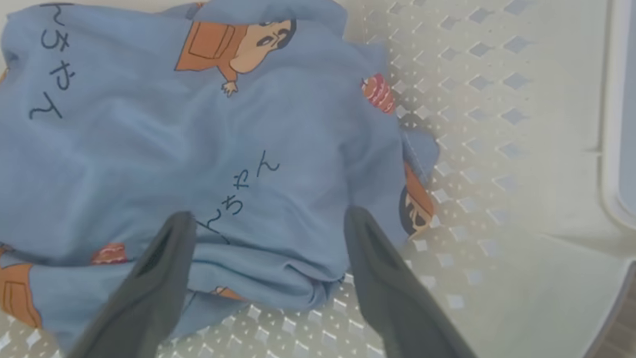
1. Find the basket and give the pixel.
481,39
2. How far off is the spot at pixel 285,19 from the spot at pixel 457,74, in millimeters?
Straight line: 75 millimeters.
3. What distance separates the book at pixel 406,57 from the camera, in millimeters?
I can't find the book in this picture.
